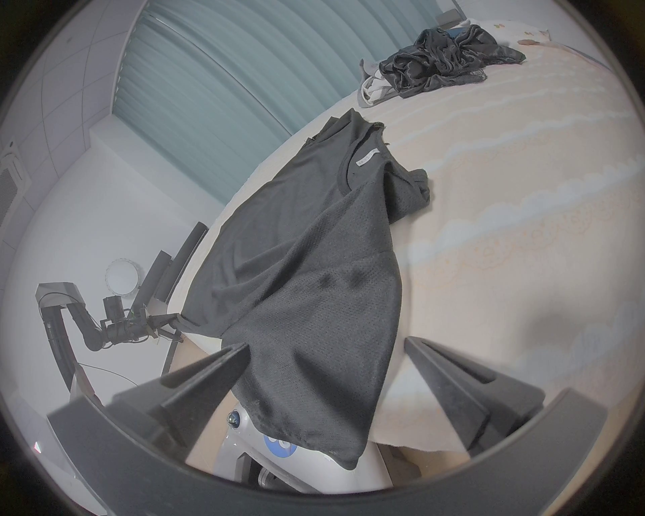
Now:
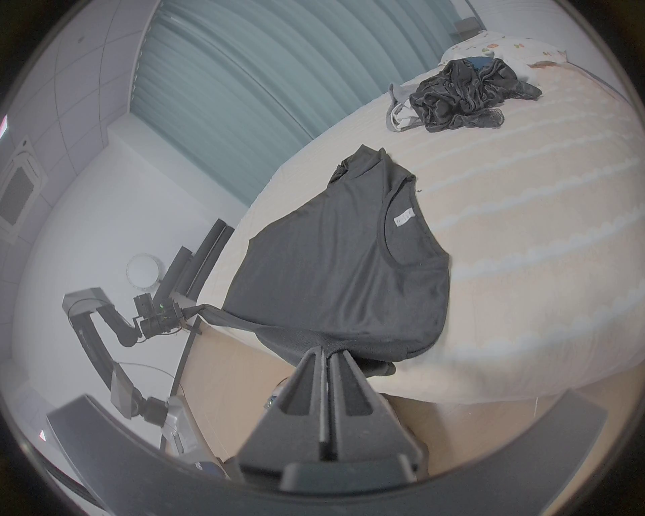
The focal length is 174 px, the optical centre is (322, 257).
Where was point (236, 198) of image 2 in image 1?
[216, 200]
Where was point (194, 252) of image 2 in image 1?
[173, 256]
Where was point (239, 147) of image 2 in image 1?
[218, 147]
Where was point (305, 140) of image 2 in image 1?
[284, 137]
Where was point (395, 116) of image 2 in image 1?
[366, 90]
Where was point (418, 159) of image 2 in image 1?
[389, 119]
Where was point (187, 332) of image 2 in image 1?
[169, 340]
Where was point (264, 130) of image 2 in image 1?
[243, 129]
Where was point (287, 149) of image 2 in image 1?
[267, 148]
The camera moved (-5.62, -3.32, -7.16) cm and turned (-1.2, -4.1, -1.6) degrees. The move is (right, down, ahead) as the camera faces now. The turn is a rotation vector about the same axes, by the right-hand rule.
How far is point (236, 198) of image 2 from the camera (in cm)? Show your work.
Same point in image 1: (216, 200)
Lens distortion: too large to triangulate
Depth by eye ≈ 257.7 cm
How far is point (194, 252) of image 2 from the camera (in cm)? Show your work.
Same point in image 1: (173, 256)
Lens distortion: too large to triangulate
Depth by eye ≈ 208.3 cm
